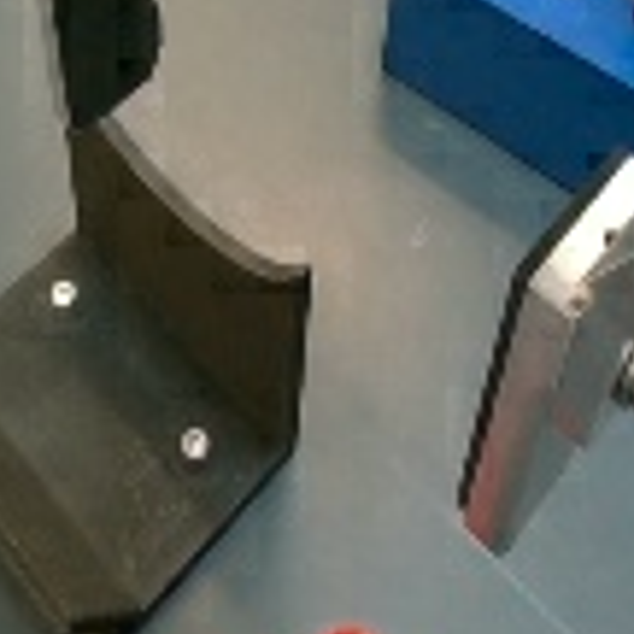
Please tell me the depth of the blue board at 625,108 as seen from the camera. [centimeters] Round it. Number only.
39

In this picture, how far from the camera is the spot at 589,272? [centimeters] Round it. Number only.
11

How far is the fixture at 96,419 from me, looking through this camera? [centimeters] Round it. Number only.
33

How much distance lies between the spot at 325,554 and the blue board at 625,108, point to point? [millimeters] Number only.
188

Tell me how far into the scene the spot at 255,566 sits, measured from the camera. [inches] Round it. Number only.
12

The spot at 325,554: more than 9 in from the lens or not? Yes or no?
Yes

